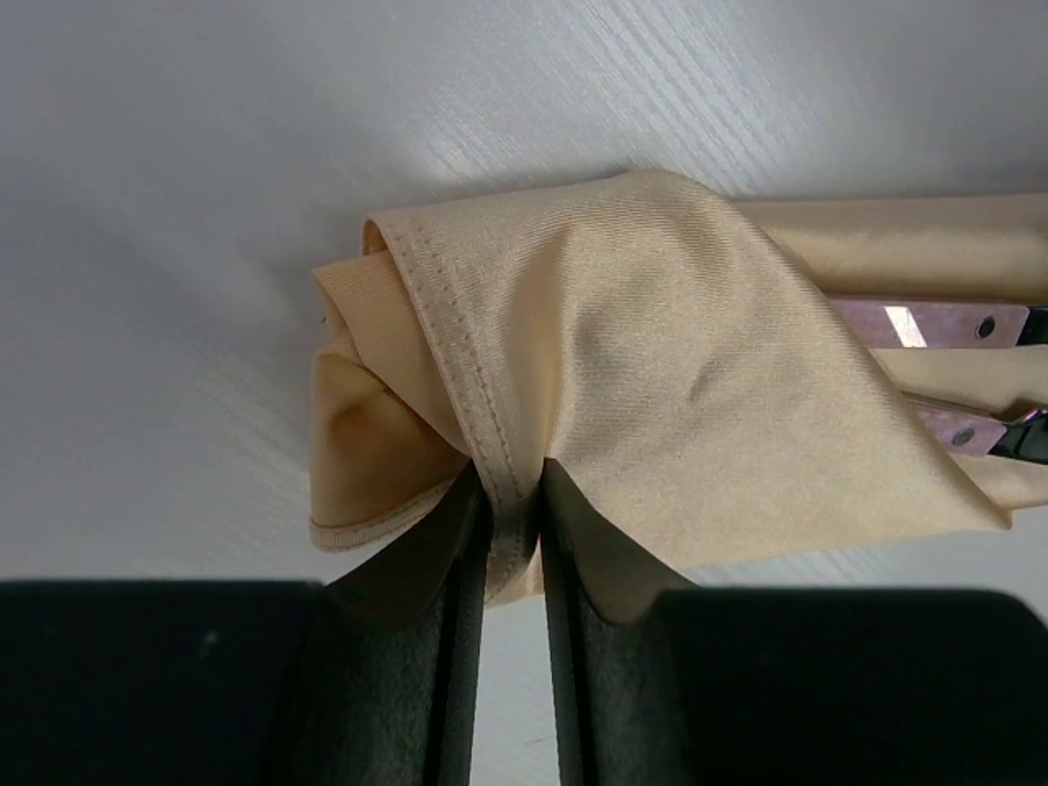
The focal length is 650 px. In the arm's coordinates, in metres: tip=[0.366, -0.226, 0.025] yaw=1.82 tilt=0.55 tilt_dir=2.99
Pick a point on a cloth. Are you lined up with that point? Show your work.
Cloth: at (634, 328)
Spot straight below the gripper: (511, 475)
Gap right in the picture ≈ 0.025 m
Gap up in the picture ≈ 0.036 m
Picture right, in the arm's axes = (cos(yaw), sin(yaw)) = (cos(1.82), sin(1.82)) = (-0.247, 0.969)
Picture up, in the arm's axes = (-sin(yaw), cos(yaw)) = (-0.969, -0.247)
Move = gap right × picture right + gap up × picture up = 0.025 × (-0.247, 0.969) + 0.036 × (-0.969, -0.247) = (-0.041, 0.015) m
Target = tip + move = (0.366, -0.226) + (-0.041, 0.015) = (0.325, -0.211) m
Distance to move = √((-0.041)² + 0.015²) = 0.044 m
Lined up (within 0.02 m)? 0.044 ≥ 0.02, so no
